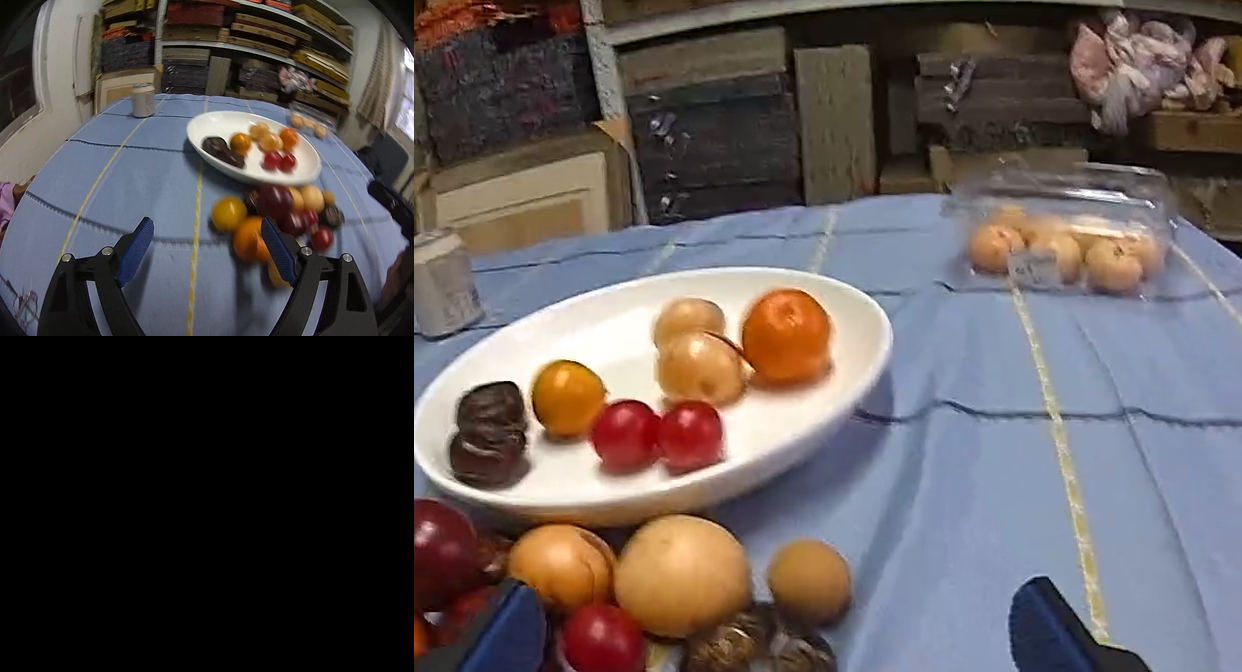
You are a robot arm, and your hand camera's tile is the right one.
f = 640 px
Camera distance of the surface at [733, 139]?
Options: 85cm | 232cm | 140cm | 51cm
140cm
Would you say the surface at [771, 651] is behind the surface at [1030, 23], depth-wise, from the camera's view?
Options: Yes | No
No
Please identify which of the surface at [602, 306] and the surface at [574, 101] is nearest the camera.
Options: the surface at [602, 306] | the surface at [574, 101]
the surface at [602, 306]
